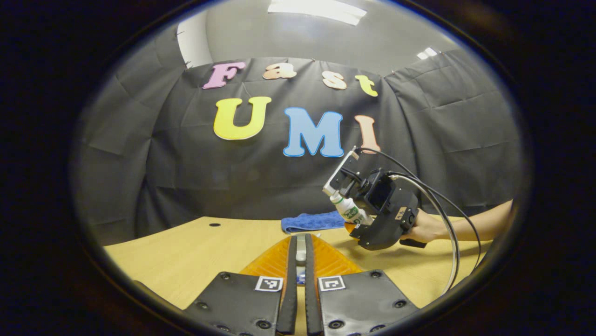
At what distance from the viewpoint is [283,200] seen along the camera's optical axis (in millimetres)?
804

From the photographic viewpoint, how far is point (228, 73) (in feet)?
2.60

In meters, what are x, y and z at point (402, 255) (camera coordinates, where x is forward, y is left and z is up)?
(0.268, -0.272, -0.254)

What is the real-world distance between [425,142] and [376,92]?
2.113 ft

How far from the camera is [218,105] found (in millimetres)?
760

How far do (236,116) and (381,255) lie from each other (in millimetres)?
995

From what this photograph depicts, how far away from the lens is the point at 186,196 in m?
0.69

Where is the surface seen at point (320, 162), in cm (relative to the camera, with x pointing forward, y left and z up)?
(85.3, -10.8, 5.8)

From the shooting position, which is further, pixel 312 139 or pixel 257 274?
pixel 312 139

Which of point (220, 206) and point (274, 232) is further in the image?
point (220, 206)

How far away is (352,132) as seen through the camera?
91.2 centimetres

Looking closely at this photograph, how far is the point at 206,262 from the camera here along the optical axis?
0.26 m

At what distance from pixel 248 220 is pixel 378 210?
0.71m

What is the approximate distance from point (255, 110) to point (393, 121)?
0.99 m

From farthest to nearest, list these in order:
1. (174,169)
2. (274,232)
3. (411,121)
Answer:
(411,121)
(174,169)
(274,232)

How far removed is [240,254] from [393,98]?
4.934 feet

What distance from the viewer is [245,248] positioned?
1.290ft

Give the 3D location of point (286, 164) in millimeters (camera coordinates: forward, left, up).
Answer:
(818, 82, 41)

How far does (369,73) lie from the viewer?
1030mm

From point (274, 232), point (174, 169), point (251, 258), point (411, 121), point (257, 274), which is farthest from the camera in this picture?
point (411, 121)

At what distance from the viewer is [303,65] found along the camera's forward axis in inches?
36.11

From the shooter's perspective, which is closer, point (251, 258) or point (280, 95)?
point (251, 258)

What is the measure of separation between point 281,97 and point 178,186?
2.994 feet
